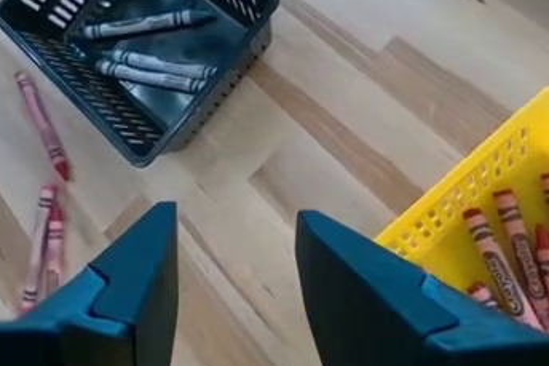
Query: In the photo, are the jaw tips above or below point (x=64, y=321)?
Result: Above
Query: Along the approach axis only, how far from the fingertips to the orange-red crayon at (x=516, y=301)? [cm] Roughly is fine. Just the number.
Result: 9
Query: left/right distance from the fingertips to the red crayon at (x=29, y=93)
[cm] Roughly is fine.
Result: 14 left
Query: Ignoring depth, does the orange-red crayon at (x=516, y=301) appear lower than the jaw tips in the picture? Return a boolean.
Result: True
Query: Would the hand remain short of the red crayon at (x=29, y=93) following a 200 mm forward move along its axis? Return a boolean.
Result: True
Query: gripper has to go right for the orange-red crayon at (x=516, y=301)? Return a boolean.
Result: True
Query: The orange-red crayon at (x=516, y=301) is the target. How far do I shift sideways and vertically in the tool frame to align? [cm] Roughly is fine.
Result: 13 right, then 9 down
